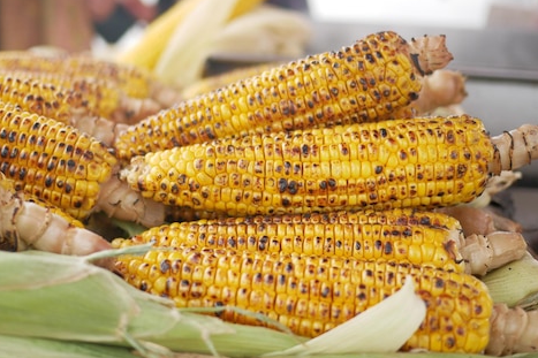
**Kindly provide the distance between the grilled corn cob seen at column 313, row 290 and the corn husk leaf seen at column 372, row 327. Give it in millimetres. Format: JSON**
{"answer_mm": 32}

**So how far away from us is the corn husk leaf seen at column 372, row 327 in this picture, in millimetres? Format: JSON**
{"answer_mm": 425}

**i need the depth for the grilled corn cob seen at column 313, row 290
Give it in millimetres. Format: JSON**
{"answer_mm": 438}

